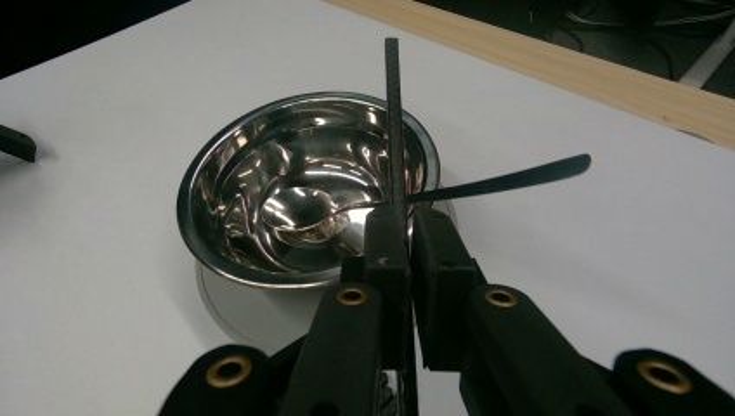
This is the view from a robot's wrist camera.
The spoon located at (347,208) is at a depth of 233 mm.
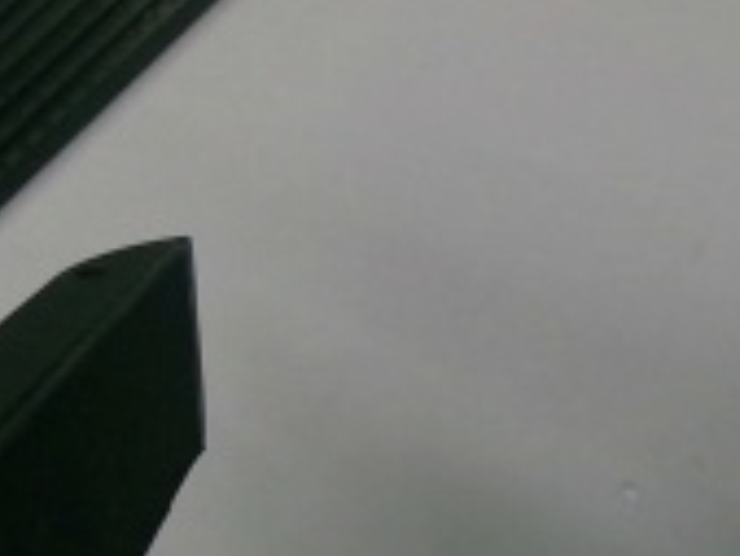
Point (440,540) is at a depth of 125 mm.
